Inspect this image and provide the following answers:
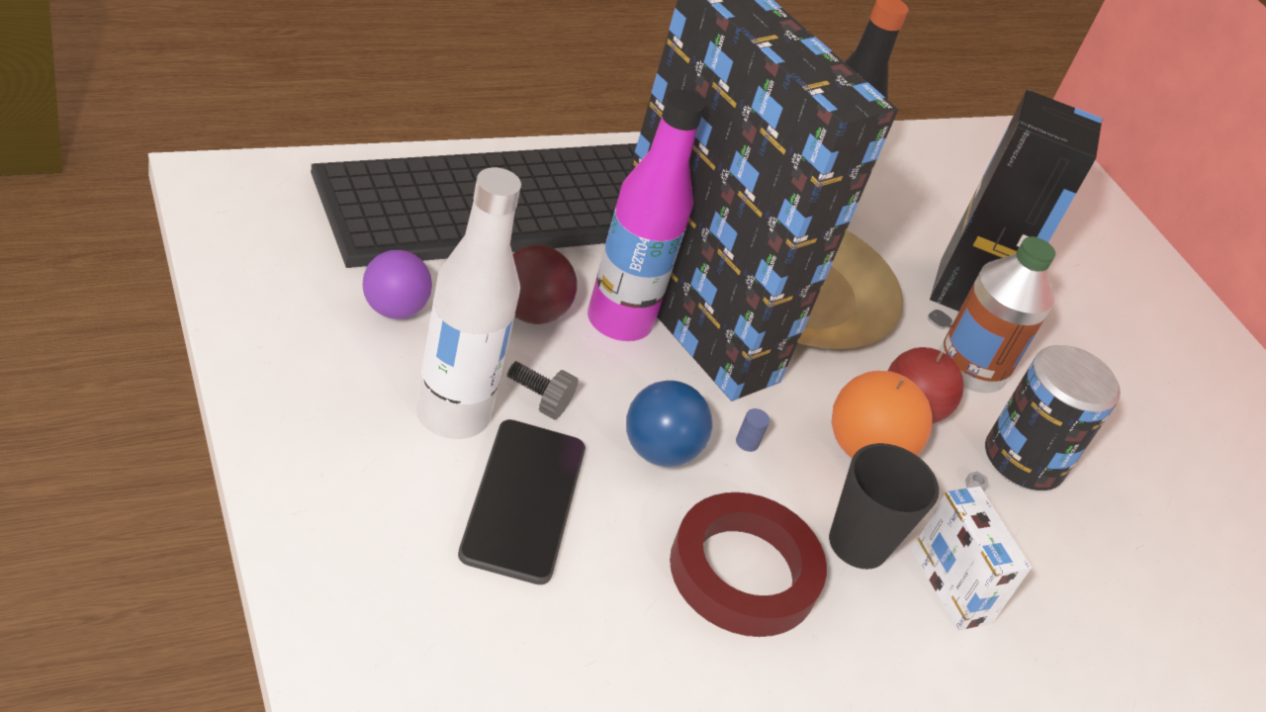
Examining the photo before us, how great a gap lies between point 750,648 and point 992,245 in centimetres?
48.3

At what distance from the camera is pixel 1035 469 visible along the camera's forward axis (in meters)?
1.145

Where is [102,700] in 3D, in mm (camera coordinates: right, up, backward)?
(-674, -438, -1742)

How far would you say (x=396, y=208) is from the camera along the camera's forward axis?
1215 mm

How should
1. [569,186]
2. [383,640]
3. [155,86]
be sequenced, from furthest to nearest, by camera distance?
[155,86] → [569,186] → [383,640]

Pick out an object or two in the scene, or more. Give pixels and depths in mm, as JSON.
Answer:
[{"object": "can", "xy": [1051, 417], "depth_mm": 1108}, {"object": "bottle", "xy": [472, 315], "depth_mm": 972}]

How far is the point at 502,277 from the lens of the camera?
3.167 feet

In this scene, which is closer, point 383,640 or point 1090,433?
point 383,640

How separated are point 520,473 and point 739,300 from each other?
0.751 feet

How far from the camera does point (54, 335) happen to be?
84.48 inches

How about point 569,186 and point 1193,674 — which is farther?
point 569,186

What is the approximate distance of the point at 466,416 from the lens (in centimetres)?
104.8

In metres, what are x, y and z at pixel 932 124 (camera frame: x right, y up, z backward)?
(0.339, 0.262, -1.552)

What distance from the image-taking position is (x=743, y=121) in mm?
1048

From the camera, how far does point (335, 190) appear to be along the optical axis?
1.214m

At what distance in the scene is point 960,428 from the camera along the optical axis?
1.203m

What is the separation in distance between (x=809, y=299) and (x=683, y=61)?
0.215 meters

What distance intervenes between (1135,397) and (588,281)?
0.526 meters
